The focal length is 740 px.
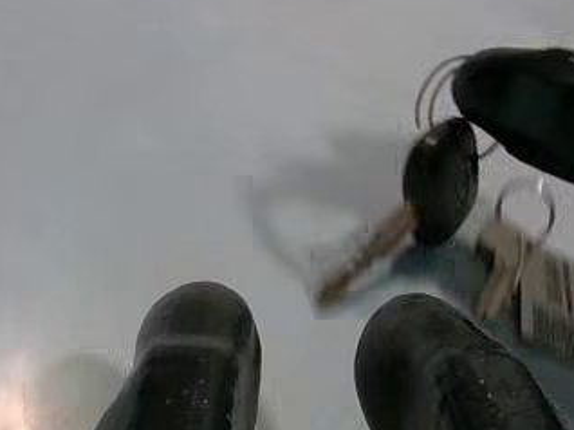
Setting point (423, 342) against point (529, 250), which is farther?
point (529, 250)

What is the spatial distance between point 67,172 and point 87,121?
0.091 ft

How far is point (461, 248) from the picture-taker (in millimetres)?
214

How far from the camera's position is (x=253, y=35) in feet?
0.99

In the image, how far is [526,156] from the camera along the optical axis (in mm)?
188

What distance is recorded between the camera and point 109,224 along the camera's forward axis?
166 mm

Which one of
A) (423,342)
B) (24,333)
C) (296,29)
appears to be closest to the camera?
(423,342)

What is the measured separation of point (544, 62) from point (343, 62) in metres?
0.14

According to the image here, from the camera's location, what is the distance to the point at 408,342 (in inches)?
3.47

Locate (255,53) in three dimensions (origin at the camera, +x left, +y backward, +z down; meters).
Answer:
(0.012, -0.288, -0.063)

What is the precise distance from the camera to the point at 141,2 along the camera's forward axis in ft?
0.95

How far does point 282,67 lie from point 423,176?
0.10 meters

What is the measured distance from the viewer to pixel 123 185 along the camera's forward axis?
0.591 feet

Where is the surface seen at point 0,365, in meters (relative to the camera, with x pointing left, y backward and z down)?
(0.050, -0.124, 0.026)

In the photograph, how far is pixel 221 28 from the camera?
0.30 meters

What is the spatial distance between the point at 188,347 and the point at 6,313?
0.222 ft

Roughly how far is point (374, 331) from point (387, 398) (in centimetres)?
1.0

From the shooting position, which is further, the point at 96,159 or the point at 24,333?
the point at 96,159

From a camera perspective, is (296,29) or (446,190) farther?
(296,29)

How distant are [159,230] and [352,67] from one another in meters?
0.17

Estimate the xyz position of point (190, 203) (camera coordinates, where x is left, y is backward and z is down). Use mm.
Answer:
(24, -184, -3)

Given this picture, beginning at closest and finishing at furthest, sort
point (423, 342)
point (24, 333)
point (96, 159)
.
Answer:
point (423, 342), point (24, 333), point (96, 159)

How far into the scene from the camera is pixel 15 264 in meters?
0.14
